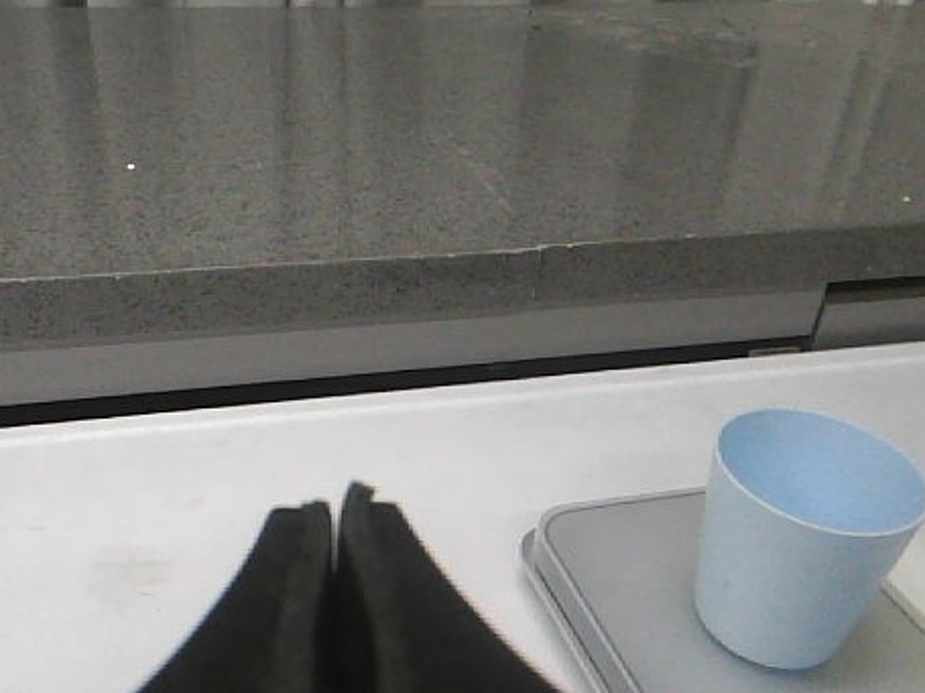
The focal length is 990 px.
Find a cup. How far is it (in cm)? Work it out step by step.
Location: (816, 505)
Endpoints: (734, 651), (848, 422)
Apparent size = sqrt((848 - 734)^2 + (651 - 422)^2) = 256 px
Physical size: about 10.0 cm
Distance from the camera = focal length * physical size / apparent size = 990 * 10.0 / 256 = 38.7 cm
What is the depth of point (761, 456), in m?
0.401
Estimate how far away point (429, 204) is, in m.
0.631
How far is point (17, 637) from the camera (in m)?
0.445
